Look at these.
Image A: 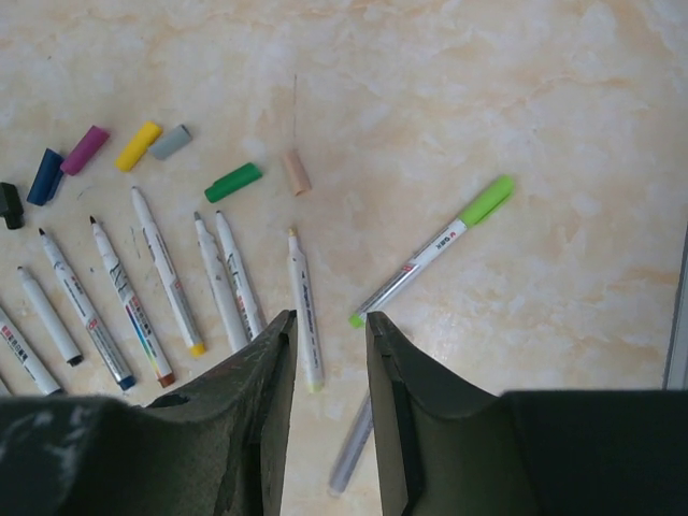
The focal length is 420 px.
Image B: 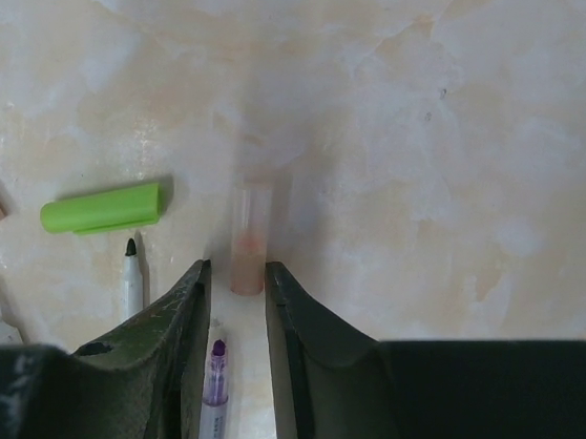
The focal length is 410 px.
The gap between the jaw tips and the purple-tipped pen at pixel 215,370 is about 4 centimetres.
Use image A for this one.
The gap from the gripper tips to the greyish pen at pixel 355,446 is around 17 centimetres.
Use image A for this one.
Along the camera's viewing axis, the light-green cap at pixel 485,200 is 28 centimetres out.
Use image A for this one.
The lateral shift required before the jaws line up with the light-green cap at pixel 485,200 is 10 centimetres right.
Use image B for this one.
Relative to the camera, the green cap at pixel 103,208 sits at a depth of 14 centimetres.
